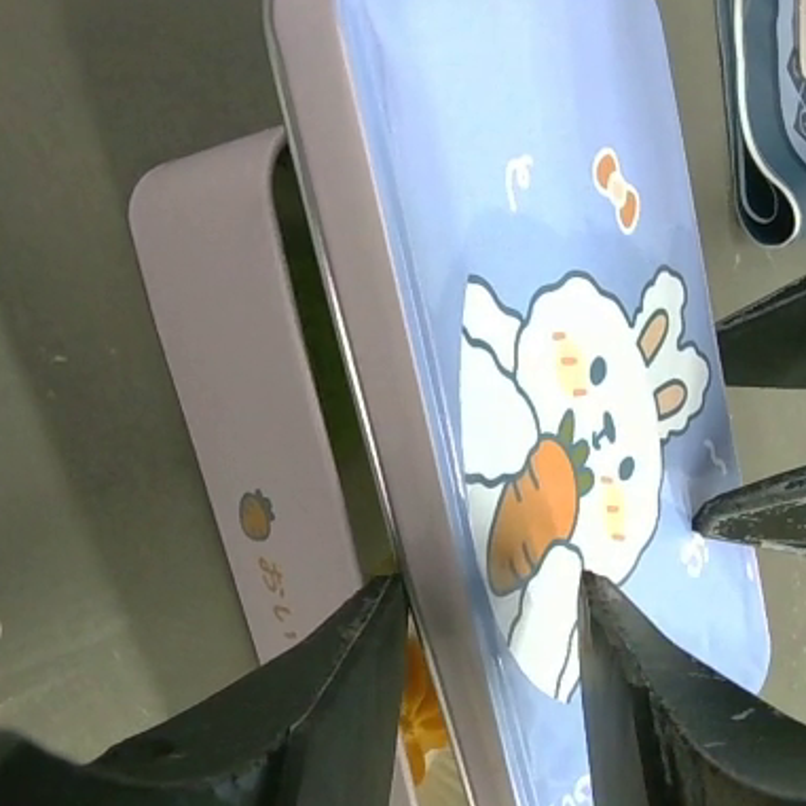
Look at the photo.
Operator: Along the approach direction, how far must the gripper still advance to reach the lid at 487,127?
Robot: approximately 2.0 in
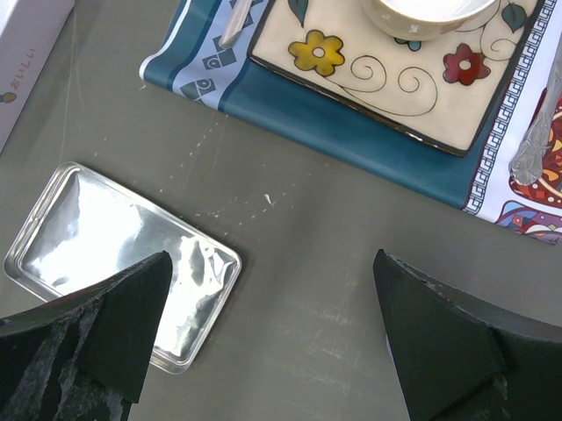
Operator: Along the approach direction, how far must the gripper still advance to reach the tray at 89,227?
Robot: approximately 4.4 in
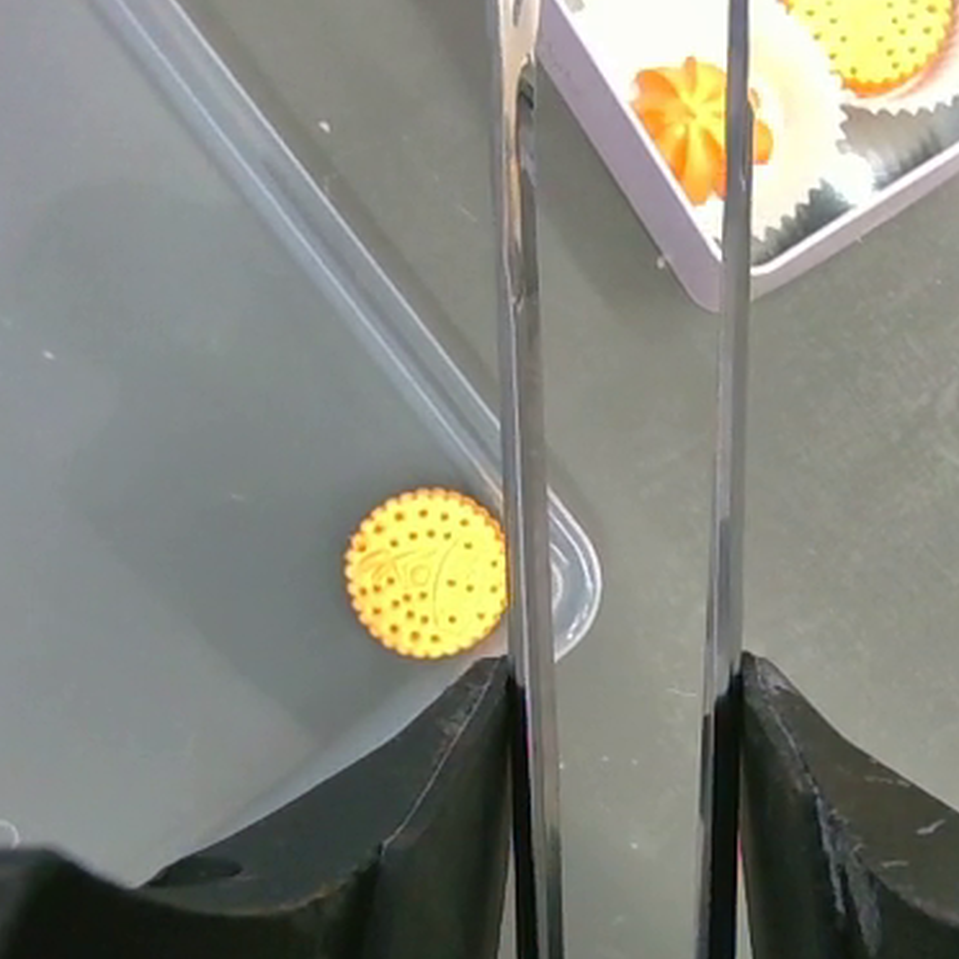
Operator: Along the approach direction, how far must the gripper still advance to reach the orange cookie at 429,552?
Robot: approximately 4.1 in
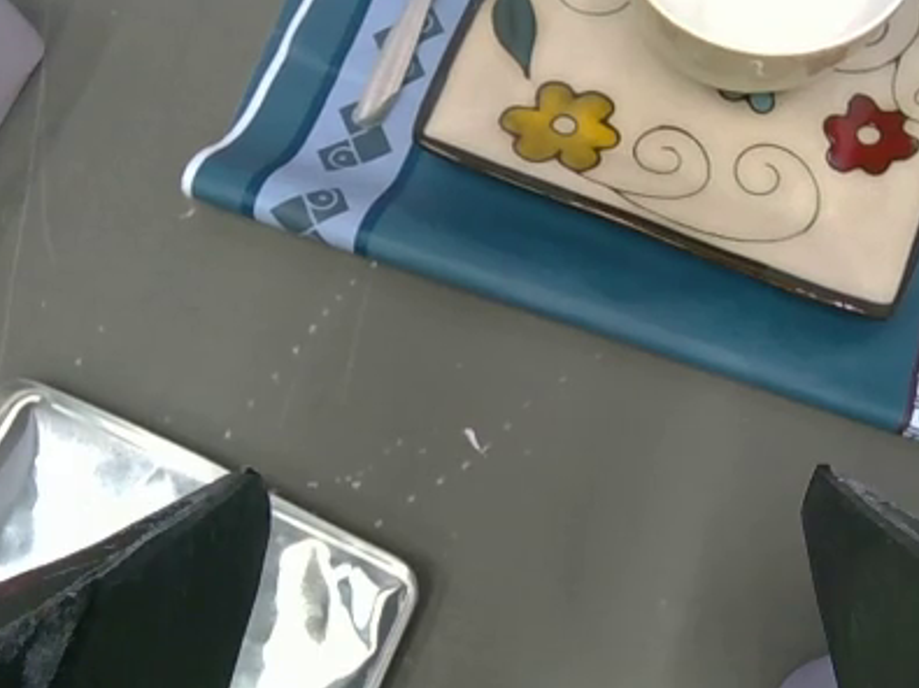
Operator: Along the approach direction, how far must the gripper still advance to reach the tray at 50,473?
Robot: approximately 4.8 in
